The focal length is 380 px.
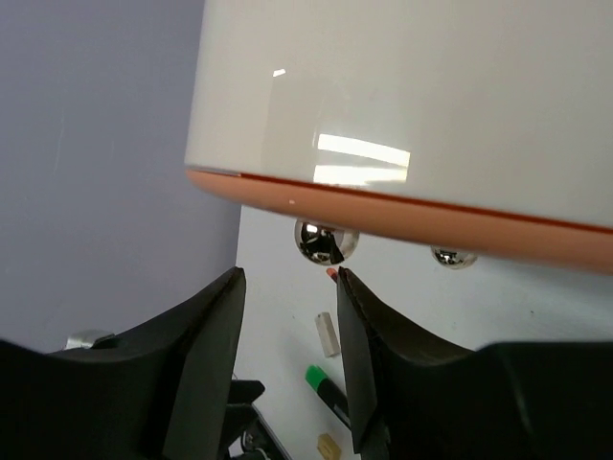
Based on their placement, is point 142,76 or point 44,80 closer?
point 44,80

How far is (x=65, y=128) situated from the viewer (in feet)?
2.048

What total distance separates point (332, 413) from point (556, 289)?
319 millimetres

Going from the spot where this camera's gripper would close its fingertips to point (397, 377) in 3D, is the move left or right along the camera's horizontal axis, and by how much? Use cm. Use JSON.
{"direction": "right", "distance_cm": 2.0}

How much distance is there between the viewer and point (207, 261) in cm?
79.9

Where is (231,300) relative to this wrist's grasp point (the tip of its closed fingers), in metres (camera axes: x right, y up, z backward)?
(-0.018, -0.004, 0.030)

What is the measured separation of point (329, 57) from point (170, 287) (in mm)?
774

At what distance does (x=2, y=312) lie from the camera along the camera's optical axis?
634 mm

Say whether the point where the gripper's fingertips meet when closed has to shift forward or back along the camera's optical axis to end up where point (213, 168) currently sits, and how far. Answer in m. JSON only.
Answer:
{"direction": "back", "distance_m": 0.063}

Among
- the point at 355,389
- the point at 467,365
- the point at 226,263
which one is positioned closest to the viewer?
the point at 467,365

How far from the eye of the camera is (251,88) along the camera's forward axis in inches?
3.10

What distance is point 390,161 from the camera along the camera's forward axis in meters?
0.061

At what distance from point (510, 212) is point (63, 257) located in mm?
768

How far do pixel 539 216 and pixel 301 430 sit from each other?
0.565 meters

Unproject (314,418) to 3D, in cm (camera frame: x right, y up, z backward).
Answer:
(1.1, -24.8, -50.8)

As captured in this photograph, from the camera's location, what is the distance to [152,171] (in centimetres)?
70.7

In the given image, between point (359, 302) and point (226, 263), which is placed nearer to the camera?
point (359, 302)

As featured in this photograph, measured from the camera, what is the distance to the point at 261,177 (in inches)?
3.00

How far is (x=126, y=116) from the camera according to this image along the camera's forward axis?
0.666 m

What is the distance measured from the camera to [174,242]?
75.6 centimetres

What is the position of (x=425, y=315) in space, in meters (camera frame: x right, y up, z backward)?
(0.113, -0.076, -0.354)

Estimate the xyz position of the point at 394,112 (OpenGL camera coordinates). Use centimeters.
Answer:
(1.4, 2.0, -6.0)

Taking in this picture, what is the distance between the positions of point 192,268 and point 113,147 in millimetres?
278

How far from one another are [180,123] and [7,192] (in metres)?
0.306

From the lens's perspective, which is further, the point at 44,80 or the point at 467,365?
the point at 44,80

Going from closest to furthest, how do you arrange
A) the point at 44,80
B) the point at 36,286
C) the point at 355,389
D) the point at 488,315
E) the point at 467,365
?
the point at 467,365 < the point at 355,389 < the point at 488,315 < the point at 44,80 < the point at 36,286

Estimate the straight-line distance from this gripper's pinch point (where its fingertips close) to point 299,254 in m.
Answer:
0.405
